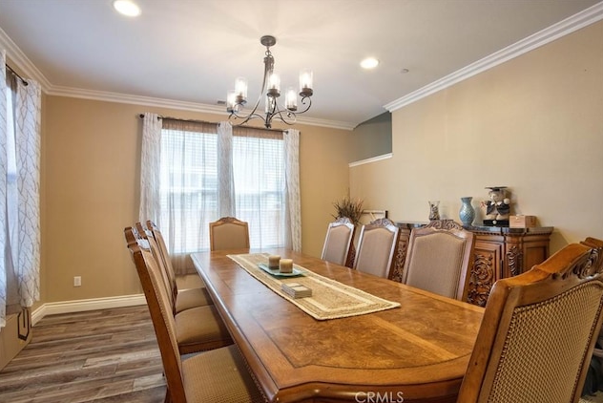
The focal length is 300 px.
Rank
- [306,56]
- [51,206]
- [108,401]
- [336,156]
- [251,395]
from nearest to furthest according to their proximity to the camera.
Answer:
[251,395]
[108,401]
[306,56]
[51,206]
[336,156]

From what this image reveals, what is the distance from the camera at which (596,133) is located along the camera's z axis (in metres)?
2.18

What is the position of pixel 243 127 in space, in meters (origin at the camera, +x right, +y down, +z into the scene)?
(-0.82, -1.05, 4.31)

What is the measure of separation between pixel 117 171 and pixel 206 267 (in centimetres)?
237

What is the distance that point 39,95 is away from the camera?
2.93m

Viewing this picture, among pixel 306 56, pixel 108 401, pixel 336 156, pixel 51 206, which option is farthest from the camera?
pixel 336 156

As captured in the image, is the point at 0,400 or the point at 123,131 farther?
the point at 123,131

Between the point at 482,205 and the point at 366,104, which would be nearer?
the point at 482,205

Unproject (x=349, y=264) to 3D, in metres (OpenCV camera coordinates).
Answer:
(0.42, 0.54, 2.62)

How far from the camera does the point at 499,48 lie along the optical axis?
264 centimetres

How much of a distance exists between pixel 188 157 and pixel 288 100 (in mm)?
2101

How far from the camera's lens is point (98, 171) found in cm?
366

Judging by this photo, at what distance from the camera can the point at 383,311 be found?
1.24 meters

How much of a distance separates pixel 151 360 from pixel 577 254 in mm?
2745

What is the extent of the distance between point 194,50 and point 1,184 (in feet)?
5.89

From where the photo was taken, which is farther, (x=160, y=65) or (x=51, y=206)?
(x=51, y=206)

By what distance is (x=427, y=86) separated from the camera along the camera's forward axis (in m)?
3.44

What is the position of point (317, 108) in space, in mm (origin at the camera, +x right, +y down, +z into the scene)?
(221, -1307, 4275)

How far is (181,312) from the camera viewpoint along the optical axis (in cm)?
203

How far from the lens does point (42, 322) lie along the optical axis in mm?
3171

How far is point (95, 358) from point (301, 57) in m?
3.04

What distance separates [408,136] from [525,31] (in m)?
1.58

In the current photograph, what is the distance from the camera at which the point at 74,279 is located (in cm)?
352
